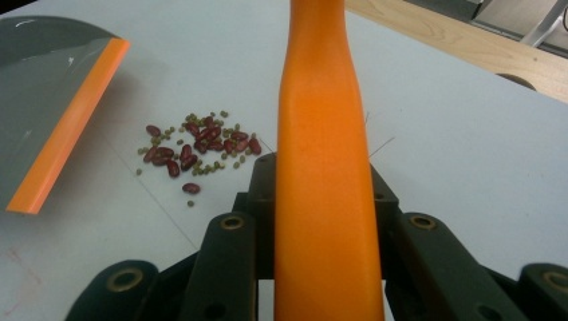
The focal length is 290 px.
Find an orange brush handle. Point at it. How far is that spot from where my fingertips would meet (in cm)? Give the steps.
Where the fingertips would meet: at (306, 177), depth ~ 11.2 cm
Orange brush handle: at (326, 261), depth ~ 6.5 cm
Ahead = object depth - fingertip depth = 6.5 - 11.2 = -4.7 cm
Right of the fingertips ~ 0.1 cm
Down from the fingertips ~ 1.6 cm
Distance = sqrt(ahead**2 + right**2 + down**2) = sqrt((-4.7)**2 + 0.1**2 + 1.6**2) = 5.0 cm
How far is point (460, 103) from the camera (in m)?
0.259
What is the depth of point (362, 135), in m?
0.080
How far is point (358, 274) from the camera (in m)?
0.063
